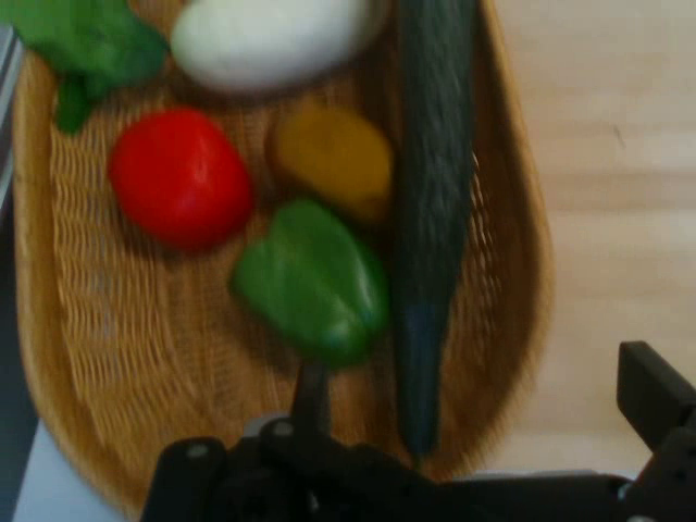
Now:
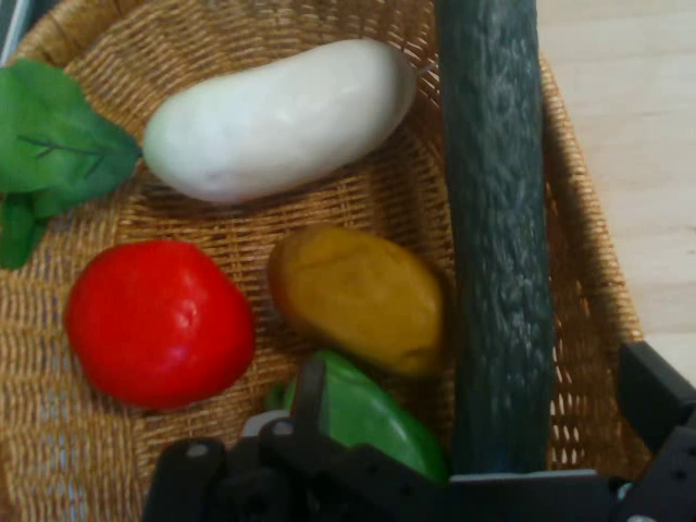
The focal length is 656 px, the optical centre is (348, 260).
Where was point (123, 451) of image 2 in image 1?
[148, 288]
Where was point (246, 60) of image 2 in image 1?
out of view
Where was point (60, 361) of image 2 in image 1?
[101, 213]
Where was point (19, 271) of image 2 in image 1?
[71, 138]
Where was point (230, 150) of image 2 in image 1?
[237, 44]
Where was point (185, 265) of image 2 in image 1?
[199, 130]
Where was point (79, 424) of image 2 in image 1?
[114, 262]
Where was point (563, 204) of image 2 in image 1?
[493, 87]
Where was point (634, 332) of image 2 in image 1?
[533, 178]
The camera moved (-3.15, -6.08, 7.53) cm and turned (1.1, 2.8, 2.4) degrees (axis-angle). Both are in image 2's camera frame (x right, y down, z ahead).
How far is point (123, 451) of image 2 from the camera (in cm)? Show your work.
In image 1: (148, 288)
Lens distortion: small
Without the rotation = (148, 288) rotated by (-1.1, -2.8, -2.4) degrees = (114, 310)
Disparity in y = 310 - 451 = -141 px
Pixels from centre = 310 - 260 = 50 px
Depth = (focal length * move down - pixels from centre * move ahead) / disparity = (656 * (-6.08) - 50 * 7.53) / (-141) = (-3988.48 - 376.5) / (-141) = -4364.98 / (-141) = 31.0 cm
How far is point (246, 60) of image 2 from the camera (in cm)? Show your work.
In image 1: out of view, so can't triangulate
Depth by eye ~ 35.2 cm
